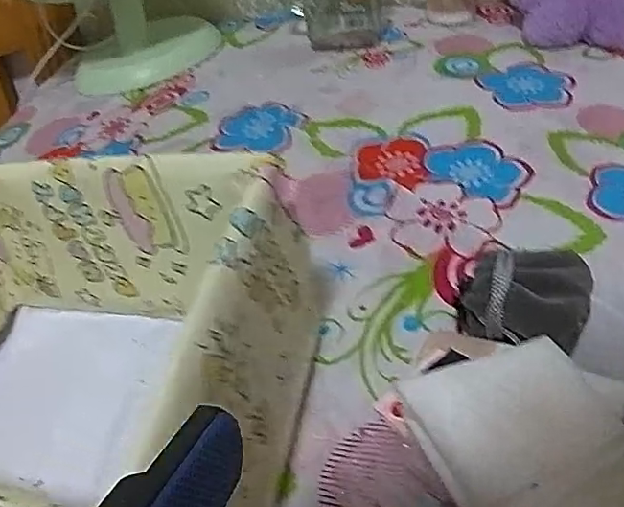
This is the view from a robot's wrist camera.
How much distance separates the camera from the surface at <81, 13>?
1) 0.349 meters 2) 1.443 meters 3) 0.710 meters
3) 0.710 meters
How much distance separates the camera from the surface at <223, 51>?
1) 1.144 meters 2) 0.603 meters
2) 0.603 meters
How much distance separates the camera from the surface at <611, 185>?
1) 0.166 meters 2) 0.235 meters 3) 0.331 meters
3) 0.331 meters
How much distance separates the camera from the surface at <291, 463>?
1) 0.464 meters 2) 0.233 meters
2) 0.233 meters
How much distance separates the camera from the surface at <557, 353>?
1) 0.938 meters 2) 0.209 meters 3) 0.344 meters 4) 0.568 meters
2) 0.209 meters
How much distance separates the camera from the surface at <43, 265>?
1) 1.211 meters 2) 0.141 meters 3) 0.288 meters 4) 0.591 meters
3) 0.288 meters
Could you estimate how far the surface at <94, 228> is from the camera?
1) 0.401 meters 2) 0.263 meters
2) 0.263 meters
So how far is the surface at <94, 228> from the surface at <291, 463>?
1) 0.077 meters 2) 0.136 meters 3) 0.238 meters
2) 0.136 meters
